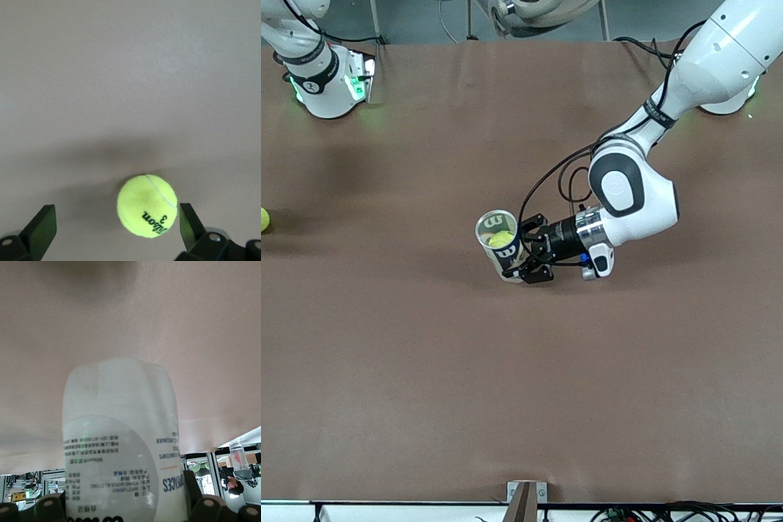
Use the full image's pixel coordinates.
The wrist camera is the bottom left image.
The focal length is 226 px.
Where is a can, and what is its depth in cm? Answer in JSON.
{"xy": [118, 453], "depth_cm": 10.2}
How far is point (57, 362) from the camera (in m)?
0.260
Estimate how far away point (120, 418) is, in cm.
10.6
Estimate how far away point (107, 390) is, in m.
0.111
